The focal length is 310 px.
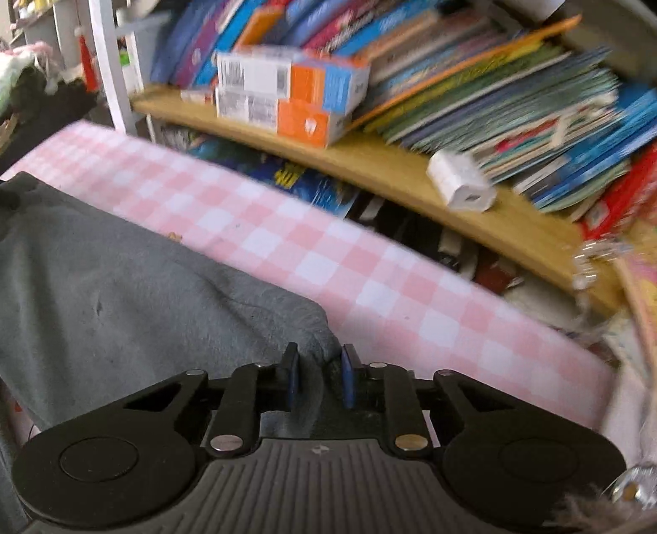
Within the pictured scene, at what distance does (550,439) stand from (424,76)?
10.81 inches

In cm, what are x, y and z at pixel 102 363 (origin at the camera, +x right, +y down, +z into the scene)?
(-13.9, 5.8, 15.0)

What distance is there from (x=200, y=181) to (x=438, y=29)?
0.889 ft

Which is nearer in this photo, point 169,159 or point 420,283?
point 420,283

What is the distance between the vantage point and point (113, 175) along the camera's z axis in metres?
0.302

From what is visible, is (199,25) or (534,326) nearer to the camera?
(534,326)

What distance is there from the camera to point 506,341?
21.4 cm

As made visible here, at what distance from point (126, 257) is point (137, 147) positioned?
0.792 feet

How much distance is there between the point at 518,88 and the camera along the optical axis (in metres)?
0.196

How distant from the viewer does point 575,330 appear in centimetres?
22.5

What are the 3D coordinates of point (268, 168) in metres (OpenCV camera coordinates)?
(-0.078, -0.129, 0.392)

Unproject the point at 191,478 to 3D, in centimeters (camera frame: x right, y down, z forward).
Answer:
(-2.4, 3.7, 4.2)

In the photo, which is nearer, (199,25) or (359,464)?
(359,464)

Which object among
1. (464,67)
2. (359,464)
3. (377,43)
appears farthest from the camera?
(377,43)

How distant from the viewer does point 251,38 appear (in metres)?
0.269

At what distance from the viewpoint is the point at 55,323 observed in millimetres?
160

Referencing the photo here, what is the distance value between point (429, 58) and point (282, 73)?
130 mm

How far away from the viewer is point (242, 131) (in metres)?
0.297

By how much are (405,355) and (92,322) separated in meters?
0.214

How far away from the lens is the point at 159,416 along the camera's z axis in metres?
0.058

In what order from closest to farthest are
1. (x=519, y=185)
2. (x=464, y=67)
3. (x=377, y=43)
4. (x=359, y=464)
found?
1. (x=359, y=464)
2. (x=464, y=67)
3. (x=377, y=43)
4. (x=519, y=185)

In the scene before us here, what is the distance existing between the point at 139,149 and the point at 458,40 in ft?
1.259

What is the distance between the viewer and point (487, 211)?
24.7 cm
